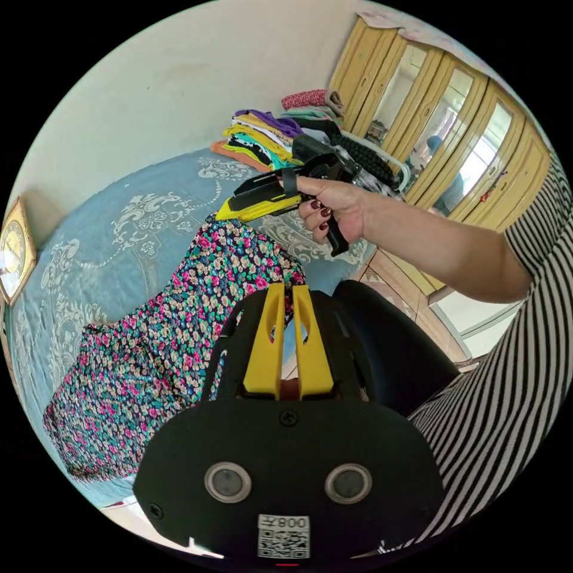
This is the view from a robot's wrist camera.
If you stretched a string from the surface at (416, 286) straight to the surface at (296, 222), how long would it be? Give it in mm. 1617 millimeters
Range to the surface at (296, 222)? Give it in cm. 50.0 centimeters
